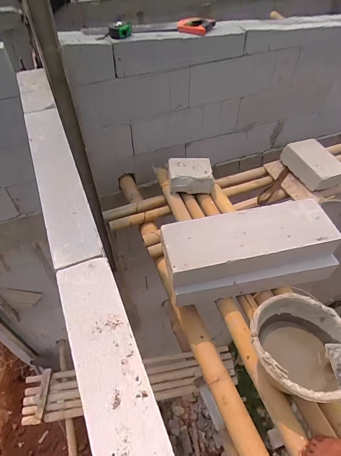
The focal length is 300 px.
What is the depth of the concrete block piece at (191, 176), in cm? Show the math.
Edges: (168, 177), (214, 177)
Actual size: about 21.7 cm
Size in the image = 214 - 168 = 46 px
Depth = focal length * actual size / size in the image = 300 * 21.7 / 46 = 141.5 cm
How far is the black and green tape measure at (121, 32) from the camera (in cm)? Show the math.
Edges: (108, 34), (132, 29)
Actual size: about 9.7 cm
Size in the image = sqrt((132 - 108)^2 + (34 - 29)^2) = 25 px
Depth = focal length * actual size / size in the image = 300 * 9.7 / 25 = 116.4 cm
